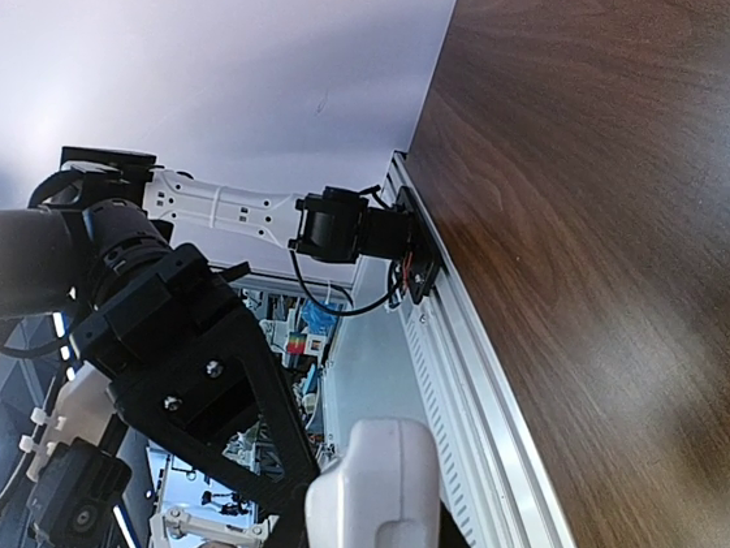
Are the camera and the spot at pixel <655, 181> less than 8.3 centimetres apart? True or false?
false
From the camera's point of view, is the spot at pixel <207, 13> more than 100 centimetres away? True or false?
false
How far is the spot at pixel <288, 155> from where the picture was taken, in centimeters? No need to be exact. Tell me briefly.
Around 69 centimetres.
Estimate depth: the spot at pixel <545, 76>. (in centimeters) No need to be exact. Tell me briefly.
The depth is 32 centimetres.
Camera-to-spot at pixel <517, 270> range, in centimeters? No need to be exact. Tell me briefly.
Around 33 centimetres.
does the spot at pixel <314, 329> sit further than 220 centimetres away from the lens
True or false?
false
Camera-to-spot at pixel <640, 456> range, in centimeters? No need to be exact. Tell me briefly.
Depth: 18 centimetres.
